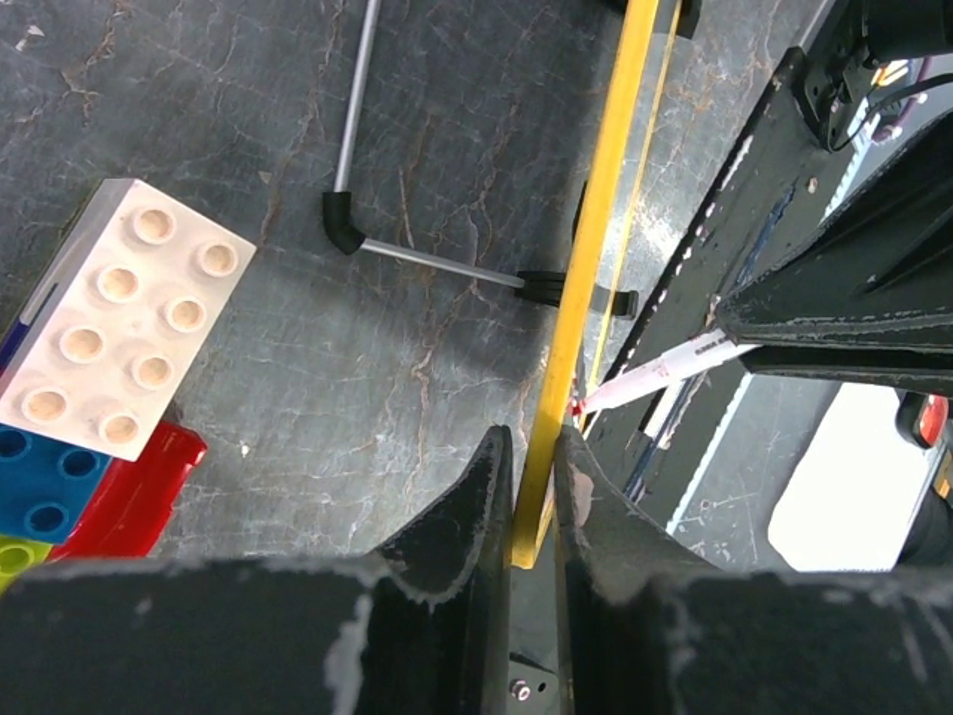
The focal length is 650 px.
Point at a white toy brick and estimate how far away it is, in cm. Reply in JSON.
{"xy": [148, 276], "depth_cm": 15.5}
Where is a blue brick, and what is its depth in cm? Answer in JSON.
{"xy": [17, 483], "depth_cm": 16.1}
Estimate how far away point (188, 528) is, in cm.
24.7
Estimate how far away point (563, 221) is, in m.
0.335
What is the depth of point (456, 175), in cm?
29.0
